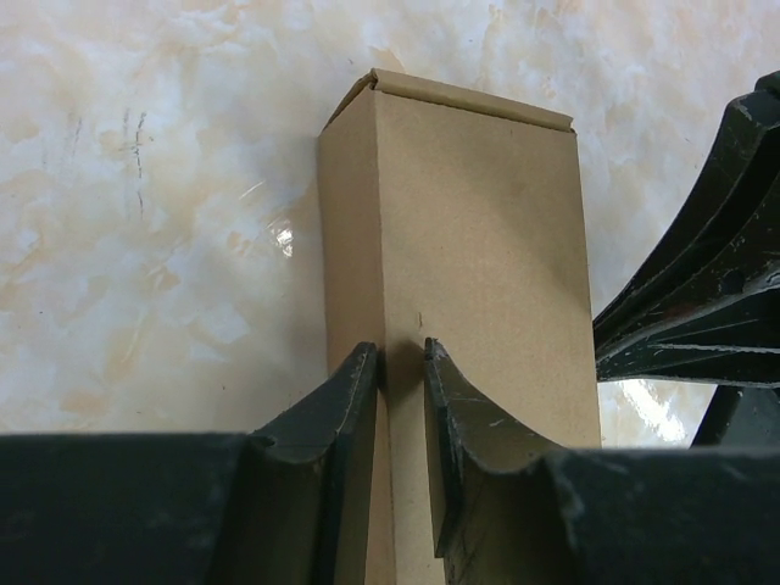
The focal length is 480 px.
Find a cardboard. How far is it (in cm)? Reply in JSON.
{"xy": [453, 228], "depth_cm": 16.0}
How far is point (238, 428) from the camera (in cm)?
17.1
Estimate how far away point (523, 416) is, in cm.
16.8
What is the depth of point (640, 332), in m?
0.184
